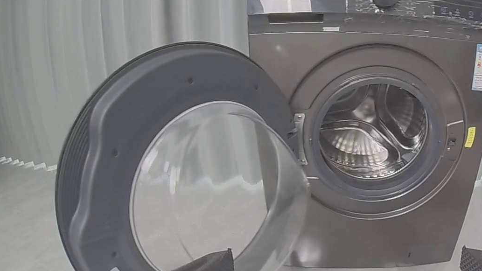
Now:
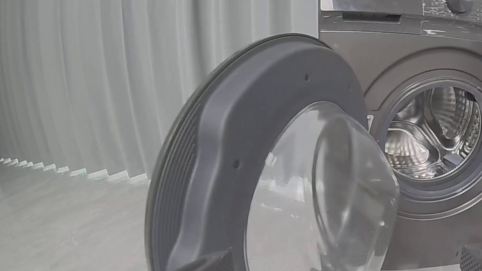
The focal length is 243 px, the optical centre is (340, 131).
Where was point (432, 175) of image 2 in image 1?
[384, 174]
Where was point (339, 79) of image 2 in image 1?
[240, 79]
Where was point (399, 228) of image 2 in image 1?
[344, 227]
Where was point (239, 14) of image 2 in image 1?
[206, 18]
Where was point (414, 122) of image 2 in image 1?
[369, 121]
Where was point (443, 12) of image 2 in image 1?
[368, 8]
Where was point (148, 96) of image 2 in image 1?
hidden
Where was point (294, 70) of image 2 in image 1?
[174, 75]
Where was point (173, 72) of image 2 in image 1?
hidden
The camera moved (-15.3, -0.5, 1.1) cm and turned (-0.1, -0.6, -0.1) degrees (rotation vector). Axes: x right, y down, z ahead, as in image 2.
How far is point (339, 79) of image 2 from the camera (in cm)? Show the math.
In image 1: (240, 79)
Lens distortion: too large to triangulate
Depth by eye ≈ 35.4 cm
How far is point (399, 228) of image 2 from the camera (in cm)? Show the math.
In image 1: (344, 227)
Lens distortion: too large to triangulate
Depth by eye ≈ 65.8 cm
